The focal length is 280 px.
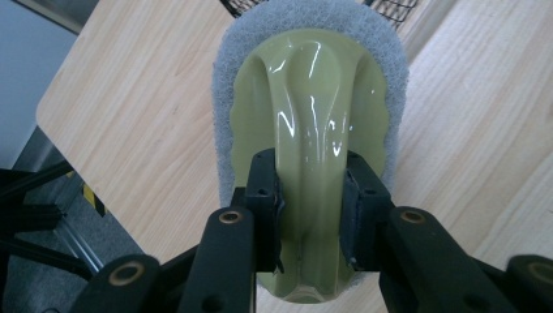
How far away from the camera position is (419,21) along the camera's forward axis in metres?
0.218

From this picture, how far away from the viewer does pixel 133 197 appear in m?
0.296

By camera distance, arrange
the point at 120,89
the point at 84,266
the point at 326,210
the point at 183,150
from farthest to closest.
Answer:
the point at 84,266
the point at 120,89
the point at 183,150
the point at 326,210

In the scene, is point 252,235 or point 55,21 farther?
point 55,21

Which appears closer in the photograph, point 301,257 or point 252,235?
point 252,235

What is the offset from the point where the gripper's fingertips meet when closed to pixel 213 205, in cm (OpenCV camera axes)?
(-6.7, 3.7, 14.5)

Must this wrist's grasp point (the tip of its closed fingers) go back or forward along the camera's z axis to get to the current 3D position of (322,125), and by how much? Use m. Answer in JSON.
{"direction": "back", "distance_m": 0.028}

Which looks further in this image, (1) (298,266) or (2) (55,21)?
(2) (55,21)

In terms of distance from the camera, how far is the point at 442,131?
0.656 feet

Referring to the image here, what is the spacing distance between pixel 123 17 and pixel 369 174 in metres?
0.379

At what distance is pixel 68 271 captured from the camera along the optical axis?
1254 mm

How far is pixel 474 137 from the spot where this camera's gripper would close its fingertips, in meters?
0.149

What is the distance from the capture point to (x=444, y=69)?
20.6cm

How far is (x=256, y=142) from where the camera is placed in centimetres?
11.1

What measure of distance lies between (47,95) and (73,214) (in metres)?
1.150

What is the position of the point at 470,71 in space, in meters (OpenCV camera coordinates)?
(0.137, -0.061, 0.200)

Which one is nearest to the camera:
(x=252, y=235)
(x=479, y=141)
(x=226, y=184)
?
(x=252, y=235)

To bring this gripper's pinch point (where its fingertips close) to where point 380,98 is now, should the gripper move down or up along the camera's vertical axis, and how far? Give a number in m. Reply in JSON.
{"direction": "up", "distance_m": 0.028}

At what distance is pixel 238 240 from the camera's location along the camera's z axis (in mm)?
64

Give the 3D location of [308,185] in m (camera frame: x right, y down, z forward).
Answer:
(0.010, 0.009, 0.088)

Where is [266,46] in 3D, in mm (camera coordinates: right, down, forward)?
(-3, -36, 92)

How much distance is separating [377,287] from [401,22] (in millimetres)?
202

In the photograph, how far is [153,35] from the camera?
32.0 cm

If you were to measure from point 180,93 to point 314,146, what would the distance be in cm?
24.3

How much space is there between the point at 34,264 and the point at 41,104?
4.636ft

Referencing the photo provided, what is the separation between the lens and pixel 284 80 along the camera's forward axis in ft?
0.280

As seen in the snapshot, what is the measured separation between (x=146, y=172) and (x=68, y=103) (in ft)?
0.554
